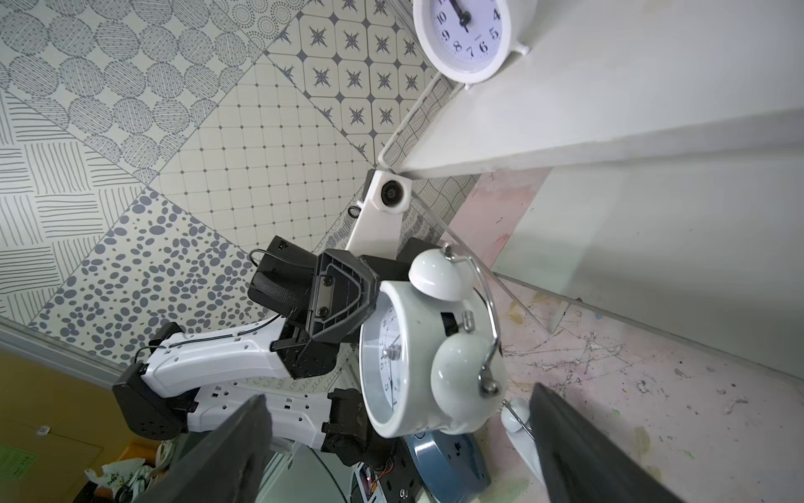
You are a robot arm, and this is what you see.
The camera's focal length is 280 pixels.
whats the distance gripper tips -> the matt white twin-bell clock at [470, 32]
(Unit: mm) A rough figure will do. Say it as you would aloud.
Two hundred sixty-one millimetres
